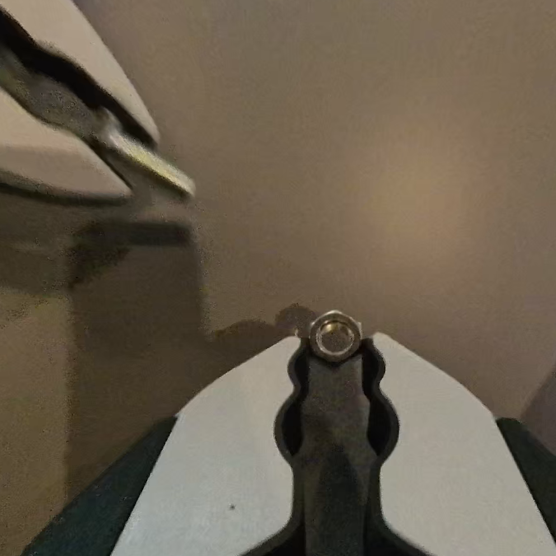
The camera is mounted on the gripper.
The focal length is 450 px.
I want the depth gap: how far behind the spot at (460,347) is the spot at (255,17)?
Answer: about 94 mm
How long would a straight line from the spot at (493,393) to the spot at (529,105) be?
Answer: about 149 mm
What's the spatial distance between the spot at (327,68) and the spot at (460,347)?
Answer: about 155 mm
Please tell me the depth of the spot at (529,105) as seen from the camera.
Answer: about 231 mm
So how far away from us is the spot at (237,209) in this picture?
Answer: about 212 mm
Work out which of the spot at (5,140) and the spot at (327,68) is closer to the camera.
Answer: the spot at (5,140)
